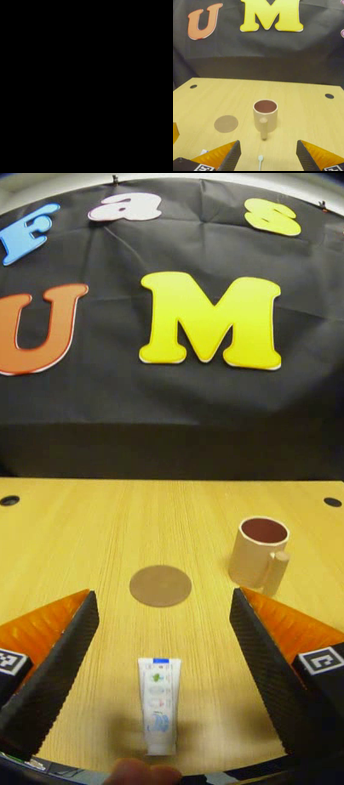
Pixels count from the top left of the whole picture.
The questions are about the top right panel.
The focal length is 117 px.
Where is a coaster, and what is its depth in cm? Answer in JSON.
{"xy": [226, 123], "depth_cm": 40.2}
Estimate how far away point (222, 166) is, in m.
0.08
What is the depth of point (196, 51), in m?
0.62
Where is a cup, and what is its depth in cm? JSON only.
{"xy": [264, 114], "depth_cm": 31.2}
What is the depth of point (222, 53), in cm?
63.1
